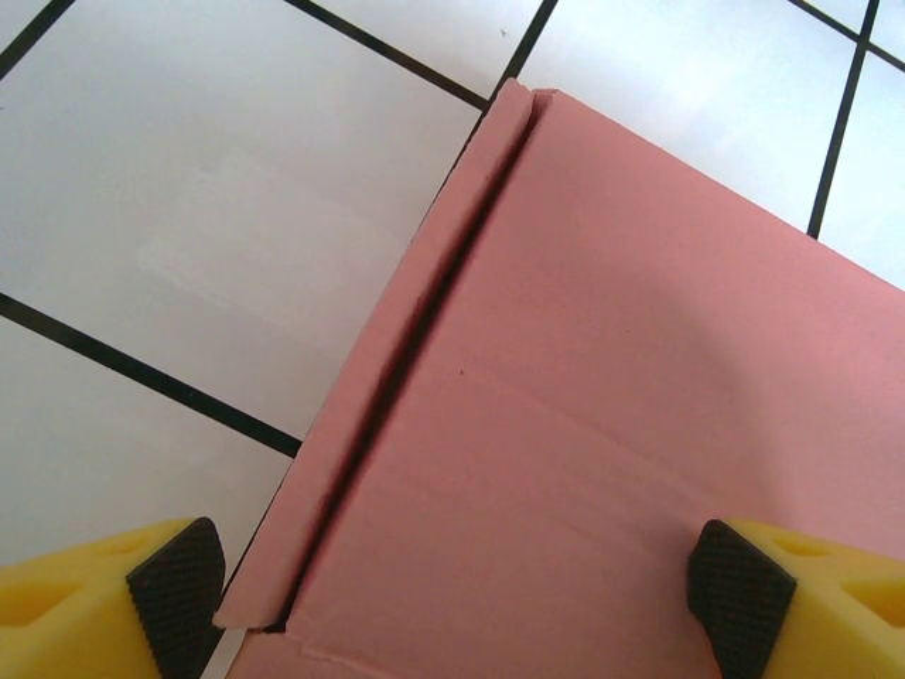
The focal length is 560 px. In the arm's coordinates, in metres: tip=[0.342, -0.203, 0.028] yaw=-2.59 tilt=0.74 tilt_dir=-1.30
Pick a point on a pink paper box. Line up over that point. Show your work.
Pink paper box: pixel (604, 360)
Spot straight below the gripper: (428, 533)
Offset right in the image ≈ 0.022 m
Offset up in the image ≈ 0.031 m
Image right, in the arm's axes = (cos(yaw), sin(yaw)) = (cos(-2.59), sin(-2.59)) = (-0.852, -0.524)
Image up, in the arm's axes = (-sin(yaw), cos(yaw)) = (0.524, -0.852)
Move = offset right · image right + offset up · image up = 0.022 · (-0.852, -0.524) + 0.031 · (0.524, -0.852) = (-0.002, -0.038) m
Target = tip + move = (0.342, -0.203) + (-0.002, -0.038) = (0.340, -0.241) m
Distance to move = √((-0.002)² + (-0.038)²) = 0.038 m
Lined up already (within 0.02 m)? 0.038 ≥ 0.02, so no
